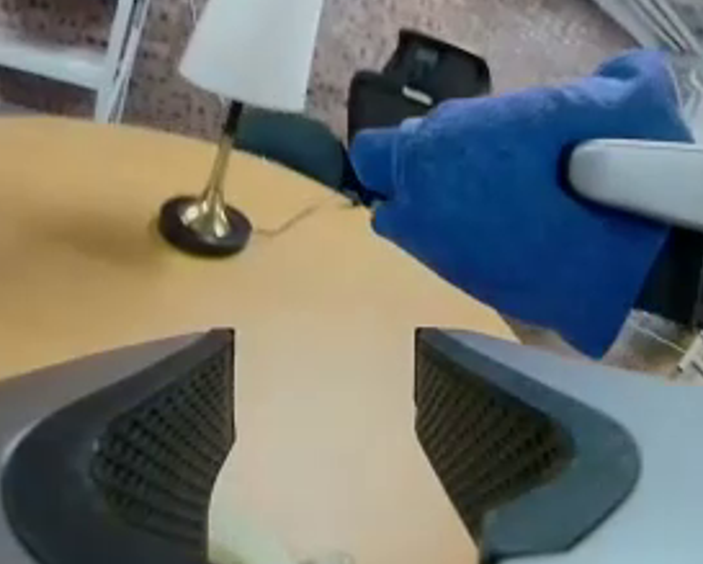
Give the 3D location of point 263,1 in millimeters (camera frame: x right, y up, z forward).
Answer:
(-91, 287, 324)

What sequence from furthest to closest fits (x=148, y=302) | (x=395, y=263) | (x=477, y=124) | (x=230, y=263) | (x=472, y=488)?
(x=395, y=263), (x=230, y=263), (x=148, y=302), (x=477, y=124), (x=472, y=488)

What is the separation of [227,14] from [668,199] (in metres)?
0.411

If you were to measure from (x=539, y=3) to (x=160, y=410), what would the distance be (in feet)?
11.799

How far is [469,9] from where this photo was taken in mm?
2275

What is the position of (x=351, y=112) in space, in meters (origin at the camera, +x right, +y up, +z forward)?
(0.005, 0.538, 1.162)

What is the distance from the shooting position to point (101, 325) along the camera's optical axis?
1.108 ft

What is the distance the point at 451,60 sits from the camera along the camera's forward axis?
90.5cm

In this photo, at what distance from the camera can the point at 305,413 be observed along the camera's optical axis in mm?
369

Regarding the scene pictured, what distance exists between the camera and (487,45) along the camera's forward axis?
2.511 metres

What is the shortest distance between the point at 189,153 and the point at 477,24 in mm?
2628

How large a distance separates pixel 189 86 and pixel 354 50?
1.086 m

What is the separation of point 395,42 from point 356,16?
34.1 centimetres

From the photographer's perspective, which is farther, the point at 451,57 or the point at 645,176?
the point at 451,57

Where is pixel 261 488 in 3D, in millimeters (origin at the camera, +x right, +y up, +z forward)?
(-64, -159, 295)

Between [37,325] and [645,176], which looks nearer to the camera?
[645,176]

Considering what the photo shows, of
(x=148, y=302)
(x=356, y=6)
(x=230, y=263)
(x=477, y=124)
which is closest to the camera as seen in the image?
(x=477, y=124)

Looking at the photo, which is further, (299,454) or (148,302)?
(148,302)

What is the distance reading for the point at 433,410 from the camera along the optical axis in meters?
0.102

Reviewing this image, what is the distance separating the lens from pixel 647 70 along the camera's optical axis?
14.4 centimetres

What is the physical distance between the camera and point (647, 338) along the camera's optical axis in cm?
283.4

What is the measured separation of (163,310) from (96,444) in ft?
1.224

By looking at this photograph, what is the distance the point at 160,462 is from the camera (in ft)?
0.246
